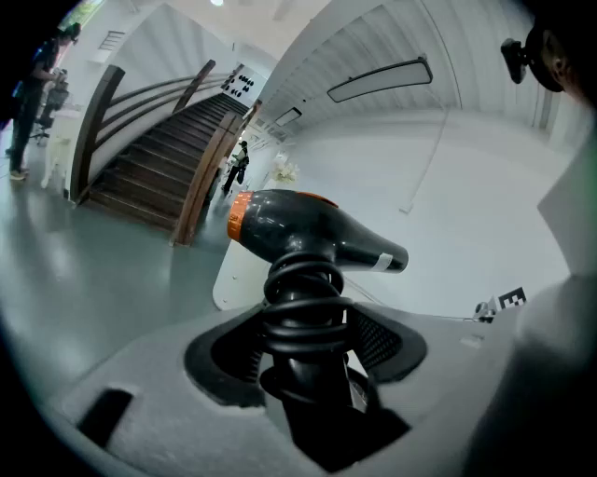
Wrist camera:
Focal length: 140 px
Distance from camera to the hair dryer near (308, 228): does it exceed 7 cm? yes
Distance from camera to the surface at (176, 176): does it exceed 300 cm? no
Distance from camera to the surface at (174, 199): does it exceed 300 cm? no
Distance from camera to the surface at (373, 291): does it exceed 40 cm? yes
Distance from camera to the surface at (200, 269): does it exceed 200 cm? no
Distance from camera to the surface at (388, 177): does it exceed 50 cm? yes
